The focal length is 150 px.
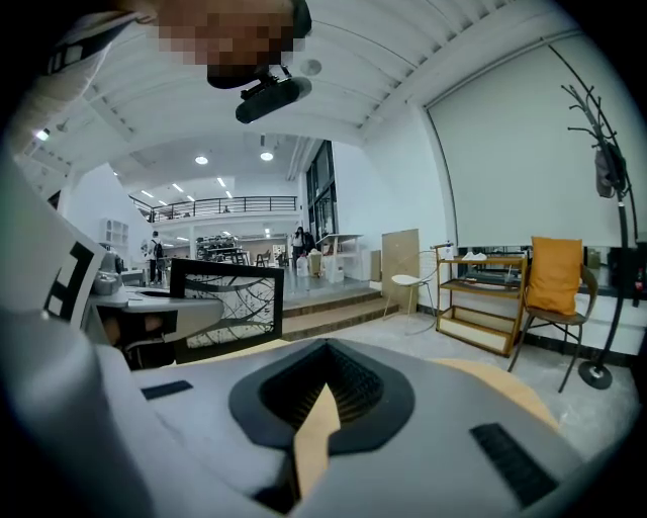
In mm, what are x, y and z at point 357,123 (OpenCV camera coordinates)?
(522, -2388, 2037)

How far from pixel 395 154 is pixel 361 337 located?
229.6 cm

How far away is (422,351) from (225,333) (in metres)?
1.350

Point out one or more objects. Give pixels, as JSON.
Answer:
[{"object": "orange cushion", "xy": [557, 279]}]

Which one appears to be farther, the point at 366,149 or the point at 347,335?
the point at 366,149

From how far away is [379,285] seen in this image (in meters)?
2.221

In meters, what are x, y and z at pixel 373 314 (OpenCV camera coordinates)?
(0.532, 0.573, 1.647)

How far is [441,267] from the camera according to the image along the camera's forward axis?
1350 mm

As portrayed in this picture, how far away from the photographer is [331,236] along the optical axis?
2264 millimetres

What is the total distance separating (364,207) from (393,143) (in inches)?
44.66

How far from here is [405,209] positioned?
1.752 m

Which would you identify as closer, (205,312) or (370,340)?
(205,312)

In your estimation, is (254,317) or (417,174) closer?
(254,317)

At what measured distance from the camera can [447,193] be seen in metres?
1.293

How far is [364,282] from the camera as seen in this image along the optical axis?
2.417 m

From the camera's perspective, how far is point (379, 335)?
51.98 inches

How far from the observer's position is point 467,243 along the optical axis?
1243 millimetres

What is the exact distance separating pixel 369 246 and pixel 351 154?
75.93 inches
